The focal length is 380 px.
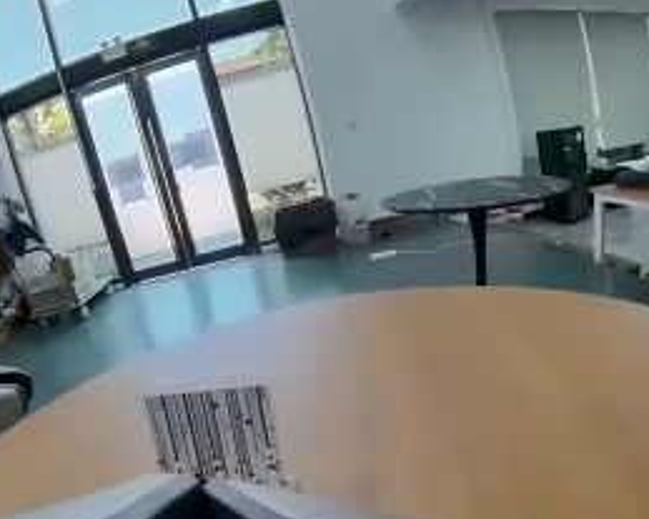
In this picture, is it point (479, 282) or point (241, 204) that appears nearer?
point (479, 282)

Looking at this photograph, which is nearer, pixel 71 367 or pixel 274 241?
pixel 71 367

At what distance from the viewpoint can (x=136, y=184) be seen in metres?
3.655

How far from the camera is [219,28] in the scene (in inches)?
137.17

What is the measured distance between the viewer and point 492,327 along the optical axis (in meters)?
0.449

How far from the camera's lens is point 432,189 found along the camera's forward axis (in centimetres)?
179.9

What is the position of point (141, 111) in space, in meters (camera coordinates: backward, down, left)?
(-3.496, -1.582, 1.797)

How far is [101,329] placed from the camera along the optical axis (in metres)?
2.701

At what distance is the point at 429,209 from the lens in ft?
4.645

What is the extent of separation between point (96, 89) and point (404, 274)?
3.495 meters

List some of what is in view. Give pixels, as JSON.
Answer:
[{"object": "card", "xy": [219, 435]}]

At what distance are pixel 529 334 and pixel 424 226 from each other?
11.855ft

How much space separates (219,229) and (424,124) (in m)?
2.391

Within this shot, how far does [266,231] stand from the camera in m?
4.053

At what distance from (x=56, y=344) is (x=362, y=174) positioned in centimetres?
330.3

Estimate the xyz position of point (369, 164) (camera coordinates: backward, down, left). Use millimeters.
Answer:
(-3921, -955, -469)

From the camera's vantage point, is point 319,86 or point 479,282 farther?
point 319,86

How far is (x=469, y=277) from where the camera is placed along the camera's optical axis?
2.625m
